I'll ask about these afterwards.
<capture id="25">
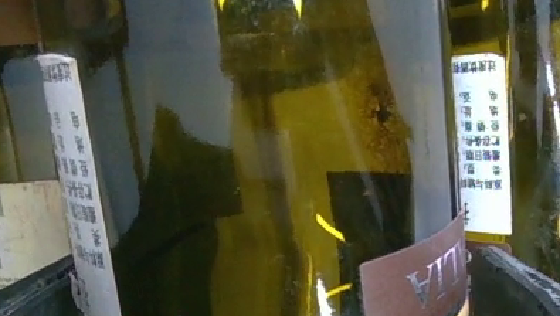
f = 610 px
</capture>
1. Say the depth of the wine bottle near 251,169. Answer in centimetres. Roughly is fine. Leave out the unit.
9
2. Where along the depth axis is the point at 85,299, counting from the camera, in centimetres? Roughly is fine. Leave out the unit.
11
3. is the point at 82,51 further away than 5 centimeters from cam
Yes.
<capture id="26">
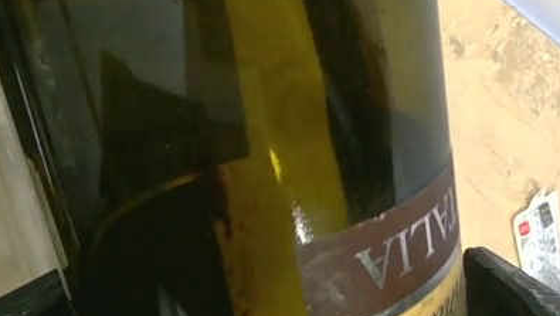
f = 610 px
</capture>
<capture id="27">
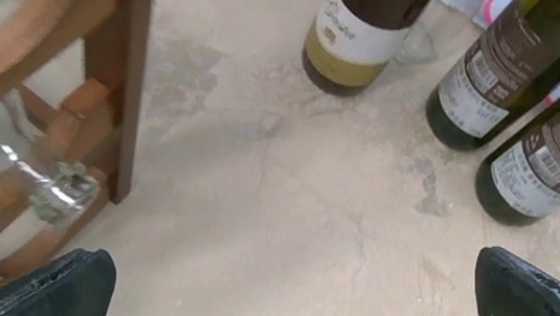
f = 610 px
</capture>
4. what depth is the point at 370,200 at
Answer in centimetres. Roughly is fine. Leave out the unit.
52
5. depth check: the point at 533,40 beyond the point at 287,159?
No.
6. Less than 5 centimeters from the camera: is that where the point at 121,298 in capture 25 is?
No.
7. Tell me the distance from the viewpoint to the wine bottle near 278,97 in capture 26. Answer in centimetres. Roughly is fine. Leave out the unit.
8
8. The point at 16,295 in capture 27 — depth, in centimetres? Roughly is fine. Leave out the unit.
11
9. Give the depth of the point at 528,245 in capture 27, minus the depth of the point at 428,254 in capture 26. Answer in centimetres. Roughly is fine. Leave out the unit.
44
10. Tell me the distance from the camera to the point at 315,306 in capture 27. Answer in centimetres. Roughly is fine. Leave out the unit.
46
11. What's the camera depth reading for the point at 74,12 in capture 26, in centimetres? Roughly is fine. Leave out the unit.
7
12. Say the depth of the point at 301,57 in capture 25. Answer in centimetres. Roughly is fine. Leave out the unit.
9
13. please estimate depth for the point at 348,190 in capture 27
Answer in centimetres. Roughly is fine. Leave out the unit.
51
